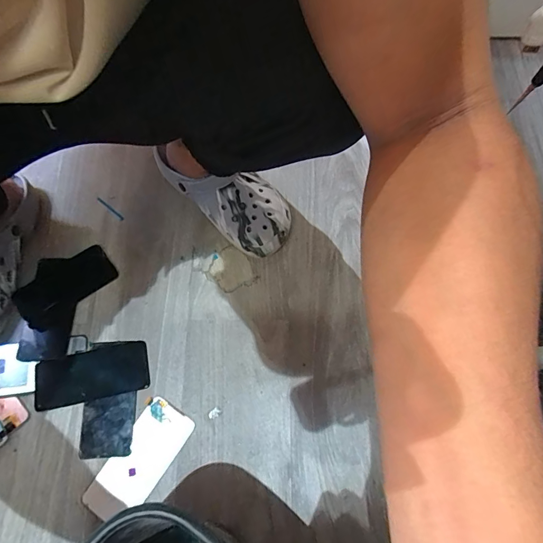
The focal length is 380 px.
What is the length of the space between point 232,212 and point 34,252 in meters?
0.316

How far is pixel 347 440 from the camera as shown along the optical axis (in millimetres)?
523

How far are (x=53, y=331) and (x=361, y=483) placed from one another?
0.482 meters

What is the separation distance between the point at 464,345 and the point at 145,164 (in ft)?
2.055

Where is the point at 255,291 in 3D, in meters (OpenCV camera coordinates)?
(-0.024, 0.031, 0.593)

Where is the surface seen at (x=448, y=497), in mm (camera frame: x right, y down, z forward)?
(64, 82, 140)

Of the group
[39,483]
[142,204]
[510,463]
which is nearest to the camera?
[510,463]

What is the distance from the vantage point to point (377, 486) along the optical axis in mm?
504

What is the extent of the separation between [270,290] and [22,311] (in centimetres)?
36.8

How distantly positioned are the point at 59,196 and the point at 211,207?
271 millimetres

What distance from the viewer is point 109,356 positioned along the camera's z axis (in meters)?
0.559

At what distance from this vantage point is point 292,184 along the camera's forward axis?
65.8 cm

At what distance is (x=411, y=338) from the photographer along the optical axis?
0.567 ft

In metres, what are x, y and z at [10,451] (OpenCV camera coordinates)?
(-0.349, 0.241, 0.515)

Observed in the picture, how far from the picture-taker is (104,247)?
2.023 feet

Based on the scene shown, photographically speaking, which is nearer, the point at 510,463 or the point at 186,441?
the point at 510,463

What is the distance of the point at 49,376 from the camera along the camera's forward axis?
0.542m

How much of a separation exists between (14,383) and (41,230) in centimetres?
23.7

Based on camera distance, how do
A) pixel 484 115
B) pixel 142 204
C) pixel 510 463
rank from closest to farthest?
pixel 510 463 → pixel 484 115 → pixel 142 204

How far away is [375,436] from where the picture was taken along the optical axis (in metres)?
0.525

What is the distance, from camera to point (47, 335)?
56.2 centimetres

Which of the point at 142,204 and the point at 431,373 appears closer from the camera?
the point at 431,373

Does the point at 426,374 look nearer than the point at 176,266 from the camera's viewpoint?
Yes
